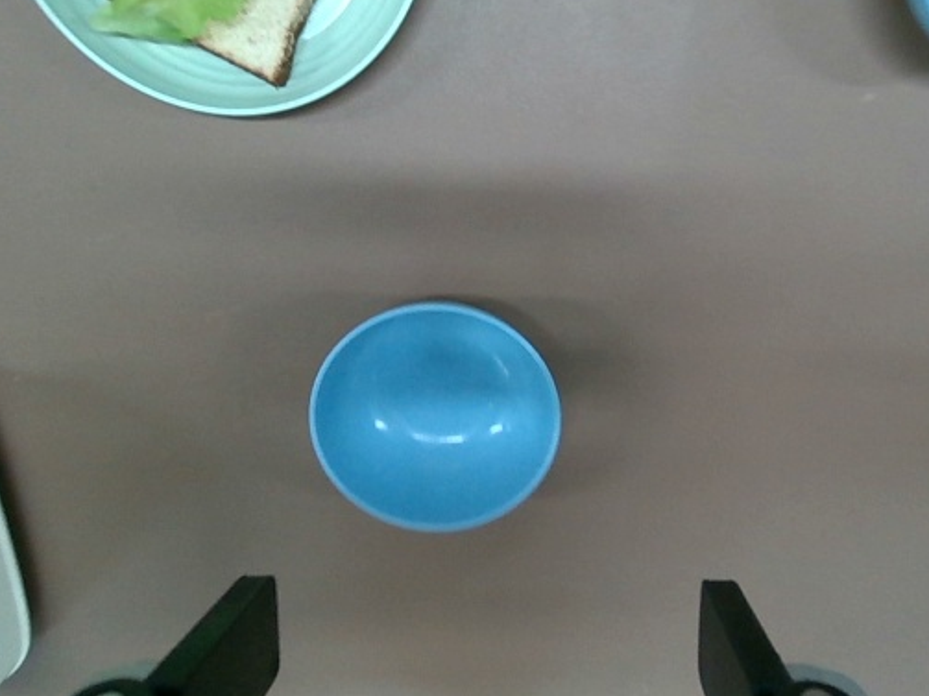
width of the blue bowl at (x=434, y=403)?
13 cm

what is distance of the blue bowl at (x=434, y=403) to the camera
43 cm

